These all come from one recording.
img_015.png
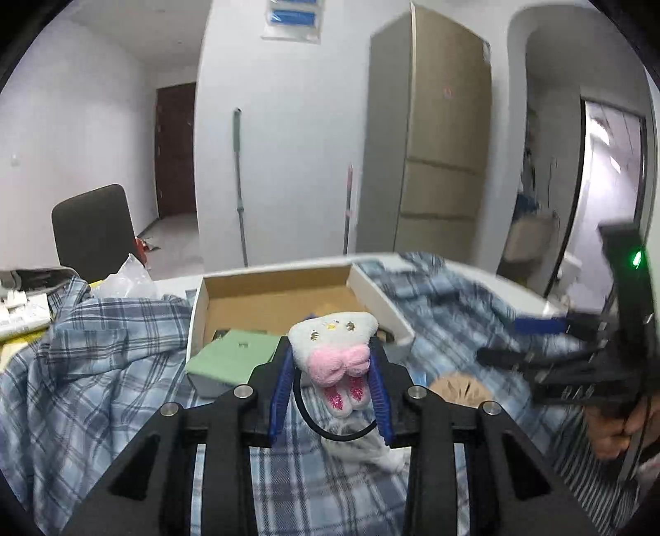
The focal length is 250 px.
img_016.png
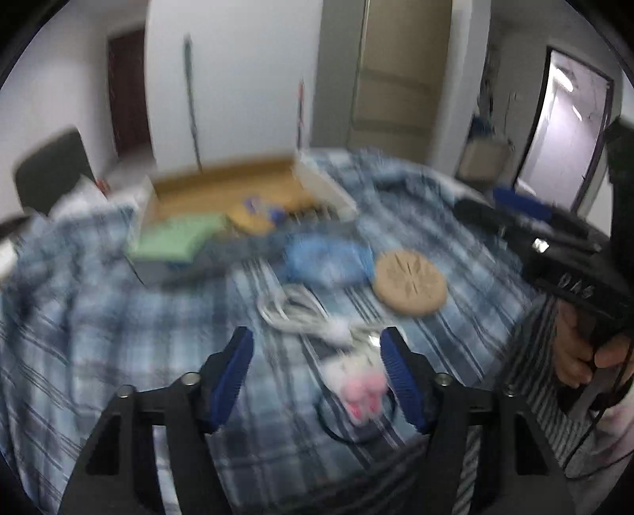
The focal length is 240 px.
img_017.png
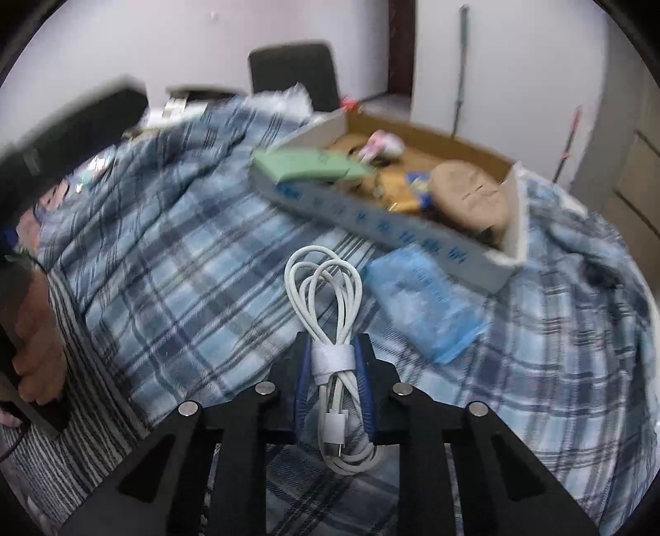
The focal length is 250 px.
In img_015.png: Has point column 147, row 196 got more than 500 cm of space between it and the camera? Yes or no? no
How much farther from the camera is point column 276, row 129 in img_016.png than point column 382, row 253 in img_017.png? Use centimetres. 107.4 cm
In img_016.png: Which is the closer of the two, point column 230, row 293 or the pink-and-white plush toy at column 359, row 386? the pink-and-white plush toy at column 359, row 386
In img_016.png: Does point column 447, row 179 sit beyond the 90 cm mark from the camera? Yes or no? no
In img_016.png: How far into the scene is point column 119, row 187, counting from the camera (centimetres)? approx. 192.2 cm
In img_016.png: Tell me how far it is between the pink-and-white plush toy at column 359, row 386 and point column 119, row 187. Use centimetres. approx. 298.6 cm
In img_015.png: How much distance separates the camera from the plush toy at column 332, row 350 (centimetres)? approx. 10.5 cm
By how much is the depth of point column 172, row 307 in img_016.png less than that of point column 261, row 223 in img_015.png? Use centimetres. 119.0 cm
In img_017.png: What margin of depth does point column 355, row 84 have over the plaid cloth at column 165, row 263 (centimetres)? approx. 235.1 cm
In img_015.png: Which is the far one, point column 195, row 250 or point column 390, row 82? point column 195, row 250
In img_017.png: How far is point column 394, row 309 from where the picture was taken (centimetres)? approx. 15.1 cm
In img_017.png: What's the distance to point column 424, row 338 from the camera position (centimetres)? approx. 13.3 cm
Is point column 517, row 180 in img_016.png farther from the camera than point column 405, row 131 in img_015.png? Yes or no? yes
